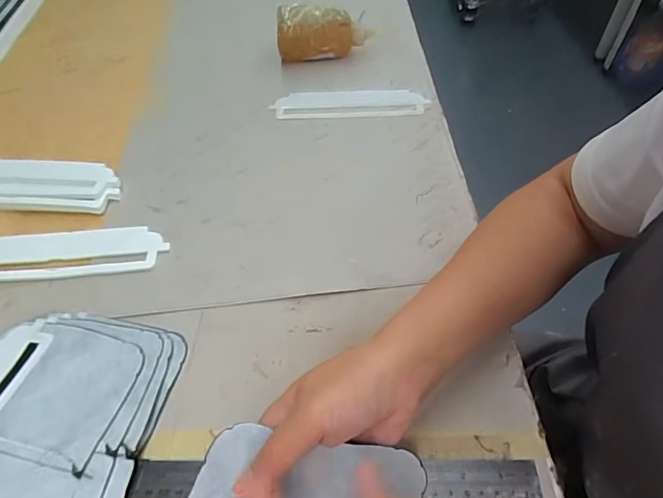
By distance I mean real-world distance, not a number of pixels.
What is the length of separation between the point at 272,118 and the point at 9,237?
29.1 centimetres

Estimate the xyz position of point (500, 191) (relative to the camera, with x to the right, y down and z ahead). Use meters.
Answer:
(0.757, -0.257, 2.025)

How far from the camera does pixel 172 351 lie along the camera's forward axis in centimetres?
38.2

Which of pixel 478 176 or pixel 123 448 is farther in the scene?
pixel 478 176

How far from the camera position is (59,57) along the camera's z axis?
0.655m

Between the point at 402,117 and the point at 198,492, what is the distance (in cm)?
43.2

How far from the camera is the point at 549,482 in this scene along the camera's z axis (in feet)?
1.002

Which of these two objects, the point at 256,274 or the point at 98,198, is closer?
the point at 256,274

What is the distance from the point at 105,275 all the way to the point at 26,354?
8.6 centimetres

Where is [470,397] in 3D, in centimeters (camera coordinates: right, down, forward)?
(10.4, 11.1, 34.2)

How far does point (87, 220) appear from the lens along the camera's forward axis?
18.69 inches

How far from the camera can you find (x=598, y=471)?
0.269 metres

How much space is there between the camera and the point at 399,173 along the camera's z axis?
0.483 metres

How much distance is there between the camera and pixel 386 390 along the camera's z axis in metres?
0.258

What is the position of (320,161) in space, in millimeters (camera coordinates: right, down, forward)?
(-12, -95, 503)

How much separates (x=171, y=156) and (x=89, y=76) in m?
0.241

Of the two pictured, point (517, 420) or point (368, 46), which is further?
point (368, 46)

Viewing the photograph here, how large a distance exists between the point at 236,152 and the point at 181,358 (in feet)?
0.792

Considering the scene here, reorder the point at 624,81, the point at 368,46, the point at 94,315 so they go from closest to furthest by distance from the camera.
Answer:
the point at 94,315
the point at 368,46
the point at 624,81

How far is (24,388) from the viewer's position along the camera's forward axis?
357 mm

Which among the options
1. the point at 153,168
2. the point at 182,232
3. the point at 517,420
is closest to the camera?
the point at 517,420

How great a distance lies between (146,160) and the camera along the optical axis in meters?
0.518
